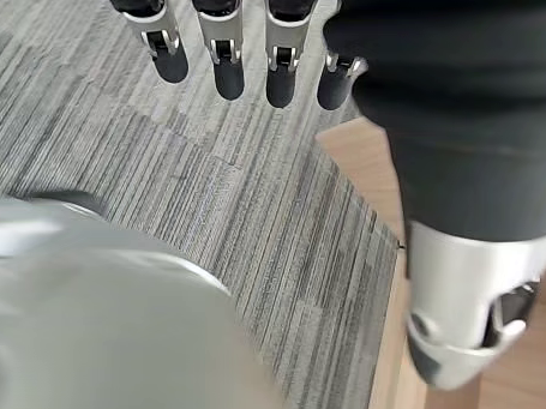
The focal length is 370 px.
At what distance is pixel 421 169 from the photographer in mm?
65

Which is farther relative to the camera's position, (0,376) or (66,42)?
(66,42)

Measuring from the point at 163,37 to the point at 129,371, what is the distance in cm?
15.4

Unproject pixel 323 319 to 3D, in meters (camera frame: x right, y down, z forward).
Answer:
(0.110, 0.253, 0.837)

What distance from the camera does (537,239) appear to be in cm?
6.4

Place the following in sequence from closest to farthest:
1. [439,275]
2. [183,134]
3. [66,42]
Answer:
1. [439,275]
2. [66,42]
3. [183,134]

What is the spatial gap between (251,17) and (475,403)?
3.628 feet

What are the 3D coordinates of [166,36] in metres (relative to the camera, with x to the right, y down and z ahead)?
(-0.044, -0.069, 0.150)

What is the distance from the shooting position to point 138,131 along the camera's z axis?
0.63 meters

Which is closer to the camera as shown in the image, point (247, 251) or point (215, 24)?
point (215, 24)

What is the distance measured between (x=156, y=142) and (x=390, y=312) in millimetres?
686

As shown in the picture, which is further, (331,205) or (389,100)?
(331,205)

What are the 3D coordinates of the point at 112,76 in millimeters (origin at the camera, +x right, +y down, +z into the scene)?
(-268, -215, 607)

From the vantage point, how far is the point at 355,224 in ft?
3.03

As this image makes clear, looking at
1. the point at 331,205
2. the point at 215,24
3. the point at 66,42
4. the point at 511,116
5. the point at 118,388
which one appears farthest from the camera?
the point at 331,205

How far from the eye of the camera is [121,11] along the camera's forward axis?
12.8 cm

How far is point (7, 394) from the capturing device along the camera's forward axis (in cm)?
15.6

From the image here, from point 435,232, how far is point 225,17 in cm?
11.9

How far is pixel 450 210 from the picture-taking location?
6.6 centimetres

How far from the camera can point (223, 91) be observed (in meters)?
0.20

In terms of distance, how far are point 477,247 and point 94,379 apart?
17.0cm

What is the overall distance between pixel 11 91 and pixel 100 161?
0.501 ft

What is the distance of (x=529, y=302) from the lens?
74 mm
